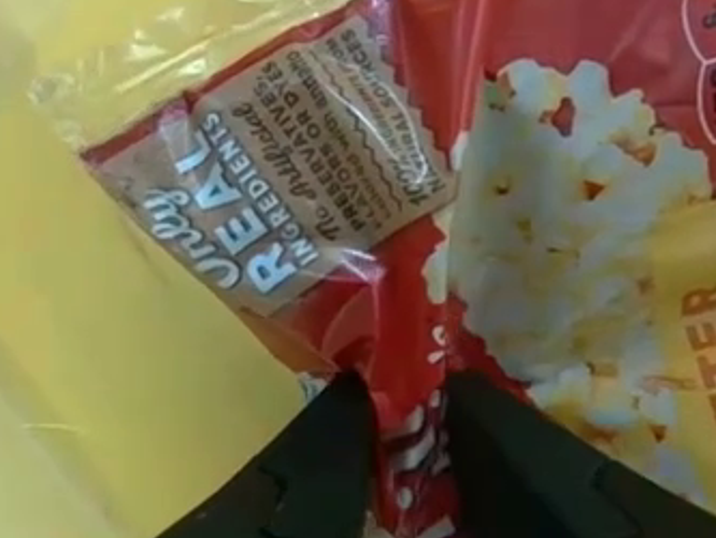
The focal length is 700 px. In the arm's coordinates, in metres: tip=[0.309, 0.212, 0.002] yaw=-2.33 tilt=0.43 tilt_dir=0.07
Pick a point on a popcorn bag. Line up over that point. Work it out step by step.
Popcorn bag: pixel (413, 386)
Going straight down, the gripper lands at: (421, 408)
Error right in the picture ≈ 0.004 m
Error up in the picture ≈ 0.008 m
Picture right, in the arm's axes = (cos(yaw), sin(yaw)) = (cos(-2.33), sin(-2.33)) = (-0.688, -0.725)
Picture up, in the arm's axes = (-sin(yaw), cos(yaw)) = (0.725, -0.688)
Move = error right × picture right + error up × picture up = 0.004 × (-0.688, -0.725) + 0.008 × (0.725, -0.688) = (0.003, -0.008) m
Goal = tip + move = (0.309, 0.212) + (0.003, -0.008) = (0.312, 0.204) m
Length of the move = √(0.003² + (-0.008)²) = 0.009 m
Lined up before moving (within 0.02 m)? 0.009 < 0.02, so yes
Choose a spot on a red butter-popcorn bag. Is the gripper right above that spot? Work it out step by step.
Red butter-popcorn bag: pixel (639, 274)
Going straight down, the gripper lands at: (421, 408)
Error right in the picture ≈ 0.031 m
Error up in the picture ≈ 0.023 m
Picture right, in the arm's axes = (cos(yaw), sin(yaw)) = (cos(-2.33), sin(-2.33)) = (-0.688, -0.725)
Picture up, in the arm's axes = (-sin(yaw), cos(yaw)) = (0.725, -0.688)
Move = error right × picture right + error up × picture up = 0.031 × (-0.688, -0.725) + 0.023 × (0.725, -0.688) = (-0.005, -0.038) m
Goal = tip + move = (0.309, 0.212) + (-0.005, -0.038) = (0.304, 0.174) m
Length of the move = √((-0.005)² + (-0.038)²) = 0.038 m
Lined up (within 0.02 m)? 0.038 ≥ 0.02, so no
